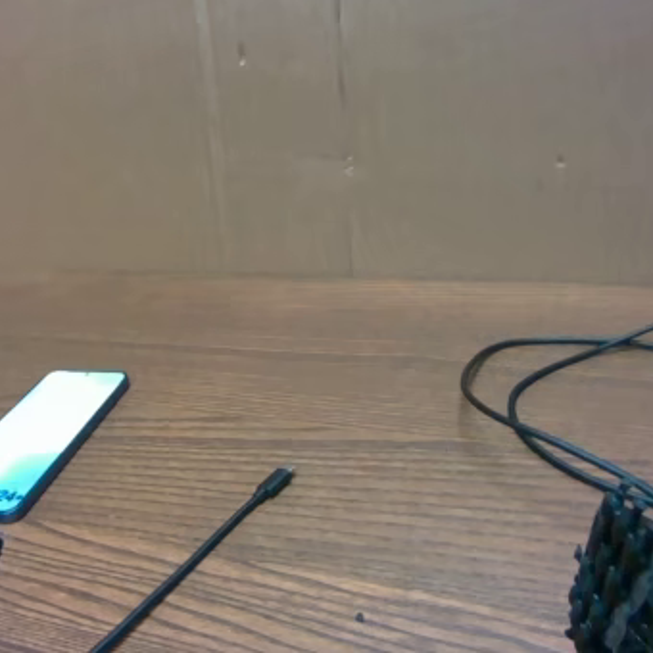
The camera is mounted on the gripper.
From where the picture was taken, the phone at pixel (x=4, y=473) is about 15.9 inches away.
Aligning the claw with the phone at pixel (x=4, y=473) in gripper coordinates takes 7.3 inches to the left and 7.7 inches down.
